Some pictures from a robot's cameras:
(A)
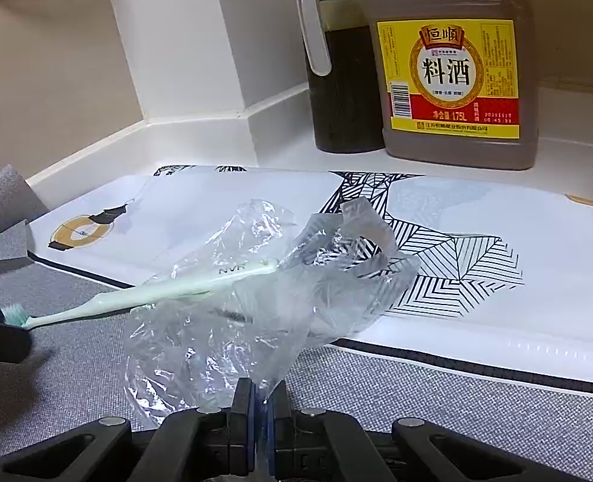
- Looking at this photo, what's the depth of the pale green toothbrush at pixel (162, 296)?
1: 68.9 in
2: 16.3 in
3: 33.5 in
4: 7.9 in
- 4
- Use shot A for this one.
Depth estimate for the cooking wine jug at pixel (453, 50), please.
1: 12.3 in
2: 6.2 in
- 1
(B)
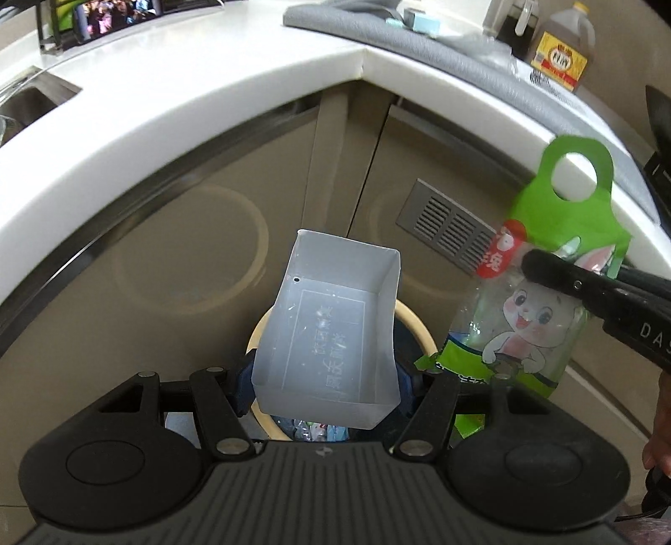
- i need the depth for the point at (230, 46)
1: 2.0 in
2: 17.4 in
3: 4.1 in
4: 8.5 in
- 4
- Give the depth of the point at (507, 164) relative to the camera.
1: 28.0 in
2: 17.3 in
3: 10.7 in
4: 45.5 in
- 3
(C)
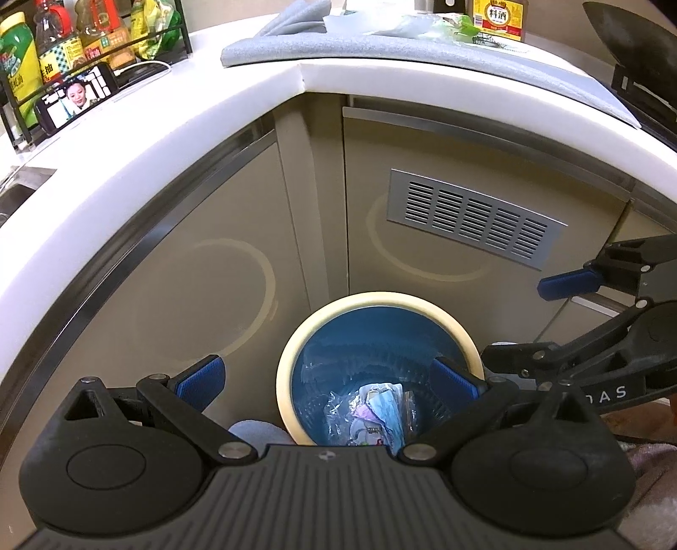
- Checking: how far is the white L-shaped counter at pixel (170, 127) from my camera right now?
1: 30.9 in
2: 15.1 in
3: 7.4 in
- 3
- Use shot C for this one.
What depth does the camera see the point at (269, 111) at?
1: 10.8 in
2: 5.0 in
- 1
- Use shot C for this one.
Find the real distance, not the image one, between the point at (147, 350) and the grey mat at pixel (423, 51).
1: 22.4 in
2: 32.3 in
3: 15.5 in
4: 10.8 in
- 3
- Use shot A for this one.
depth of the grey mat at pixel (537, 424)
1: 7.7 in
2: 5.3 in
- 2
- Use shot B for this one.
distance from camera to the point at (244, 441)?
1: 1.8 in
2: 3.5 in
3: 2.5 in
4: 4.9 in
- 3
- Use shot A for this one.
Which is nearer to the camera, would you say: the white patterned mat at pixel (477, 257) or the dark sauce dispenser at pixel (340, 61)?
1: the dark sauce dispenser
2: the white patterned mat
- 2
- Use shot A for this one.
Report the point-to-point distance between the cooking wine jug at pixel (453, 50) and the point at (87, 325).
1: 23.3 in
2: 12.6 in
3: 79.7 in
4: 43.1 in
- 2
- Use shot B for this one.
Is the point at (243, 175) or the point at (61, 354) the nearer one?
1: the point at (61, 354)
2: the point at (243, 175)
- 1
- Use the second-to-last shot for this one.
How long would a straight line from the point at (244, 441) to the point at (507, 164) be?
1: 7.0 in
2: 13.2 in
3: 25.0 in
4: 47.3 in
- 2
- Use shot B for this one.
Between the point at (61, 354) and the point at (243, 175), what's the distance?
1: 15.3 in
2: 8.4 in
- 2
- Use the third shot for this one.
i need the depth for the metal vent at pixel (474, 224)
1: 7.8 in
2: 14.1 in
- 2
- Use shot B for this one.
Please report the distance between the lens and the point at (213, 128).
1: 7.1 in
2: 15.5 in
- 1
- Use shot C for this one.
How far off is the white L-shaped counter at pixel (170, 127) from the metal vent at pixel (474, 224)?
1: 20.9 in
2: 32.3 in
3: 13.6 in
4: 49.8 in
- 3
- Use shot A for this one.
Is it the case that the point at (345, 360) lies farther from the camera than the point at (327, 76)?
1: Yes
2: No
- 2
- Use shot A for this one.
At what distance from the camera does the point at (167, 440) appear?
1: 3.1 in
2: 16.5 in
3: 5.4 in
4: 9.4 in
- 1
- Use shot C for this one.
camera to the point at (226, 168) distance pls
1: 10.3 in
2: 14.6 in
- 1
